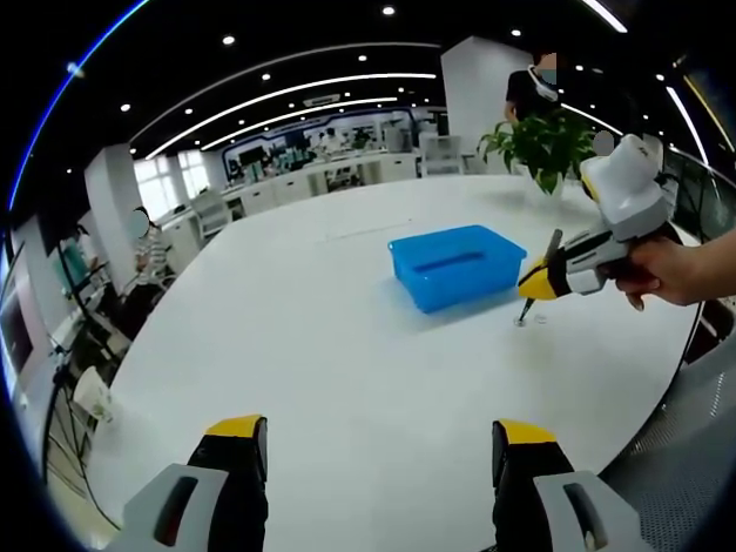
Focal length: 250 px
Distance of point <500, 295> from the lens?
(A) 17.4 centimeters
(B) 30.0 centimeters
B
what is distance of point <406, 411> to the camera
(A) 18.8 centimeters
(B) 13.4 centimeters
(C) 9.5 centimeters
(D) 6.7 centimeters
A
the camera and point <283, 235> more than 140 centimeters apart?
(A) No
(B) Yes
A
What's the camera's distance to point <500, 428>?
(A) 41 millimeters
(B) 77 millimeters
B
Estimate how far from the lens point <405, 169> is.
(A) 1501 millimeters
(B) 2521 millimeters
B
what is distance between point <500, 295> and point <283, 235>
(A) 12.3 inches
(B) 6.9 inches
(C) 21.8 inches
C
